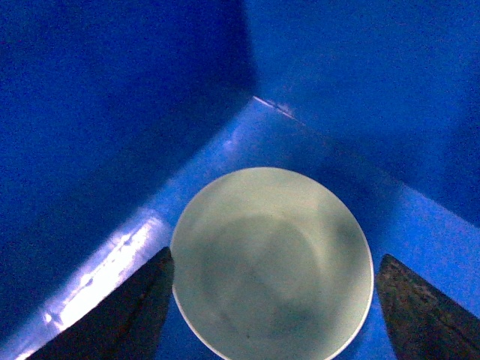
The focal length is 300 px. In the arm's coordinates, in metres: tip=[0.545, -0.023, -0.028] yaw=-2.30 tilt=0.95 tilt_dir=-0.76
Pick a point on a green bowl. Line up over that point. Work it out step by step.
Green bowl: at (271, 262)
Going straight down, the gripper lands at: (253, 290)
Gap right in the image: about 0.014 m
Gap up in the image: about 0.020 m
Image right, in the arm's axes = (cos(yaw), sin(yaw)) = (cos(-2.30), sin(-2.30)) = (-0.666, -0.746)
Image up, in the arm's axes = (-sin(yaw), cos(yaw)) = (0.746, -0.666)
Move = gap right * image right + gap up * image up = 0.014 * (-0.666, -0.746) + 0.020 * (0.746, -0.666) = (0.006, -0.024) m
New position = tip + move = (0.545, -0.023) + (0.006, -0.024) = (0.551, -0.047) m
Length of the move = sqrt(0.006^2 + (-0.024)^2) = 0.025 m
Lined up before the move (within 0.02 m)? 0.025 >= 0.02, so no
